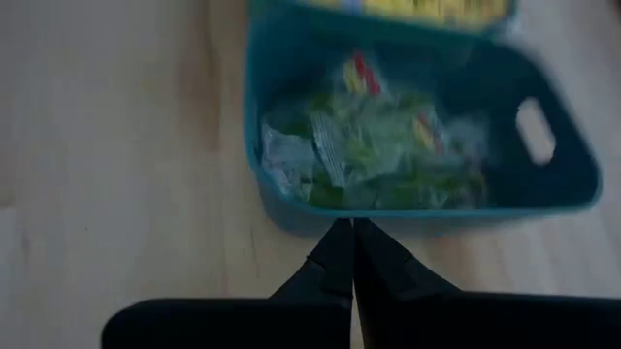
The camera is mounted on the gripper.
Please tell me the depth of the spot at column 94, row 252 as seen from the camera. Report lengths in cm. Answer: 14.6 cm.
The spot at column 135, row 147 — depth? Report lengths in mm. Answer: 163 mm.
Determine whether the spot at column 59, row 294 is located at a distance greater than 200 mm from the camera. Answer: Nope.
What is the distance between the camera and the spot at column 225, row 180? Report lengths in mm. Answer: 168 mm.
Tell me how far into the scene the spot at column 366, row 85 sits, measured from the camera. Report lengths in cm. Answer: 16.9 cm.
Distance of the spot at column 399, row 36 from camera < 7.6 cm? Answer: Nope.
